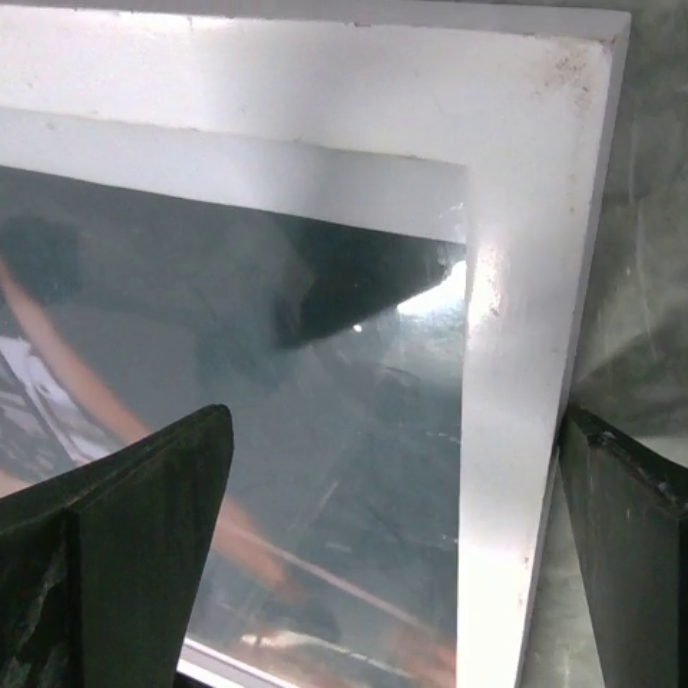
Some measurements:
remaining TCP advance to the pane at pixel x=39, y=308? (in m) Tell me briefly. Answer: The pane at pixel x=39, y=308: 0.053 meters.
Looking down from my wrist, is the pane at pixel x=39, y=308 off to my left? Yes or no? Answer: yes
